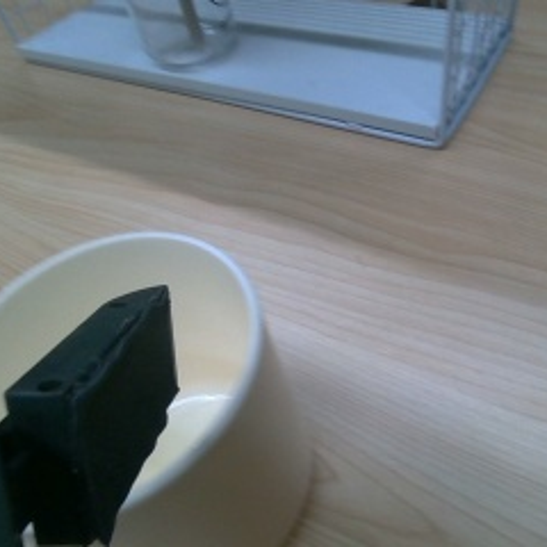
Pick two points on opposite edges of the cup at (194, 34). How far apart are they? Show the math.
Actual size ≈ 6.8 cm
Opposite edges: (140, 34), (235, 34)
Size in the image = 235 − 140 = 95 px
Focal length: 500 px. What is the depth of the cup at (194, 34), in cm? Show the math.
Depth = focal length × actual size / size in the image = 500 × 6.8 / 95 = 35.8 cm
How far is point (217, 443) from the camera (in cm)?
11.9
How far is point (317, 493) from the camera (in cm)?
18.2
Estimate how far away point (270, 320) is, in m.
0.23
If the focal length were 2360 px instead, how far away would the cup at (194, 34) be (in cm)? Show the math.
Depth = focal length × actual size / size in the image = 2360 × 6.8 / 95 = 168.9 cm
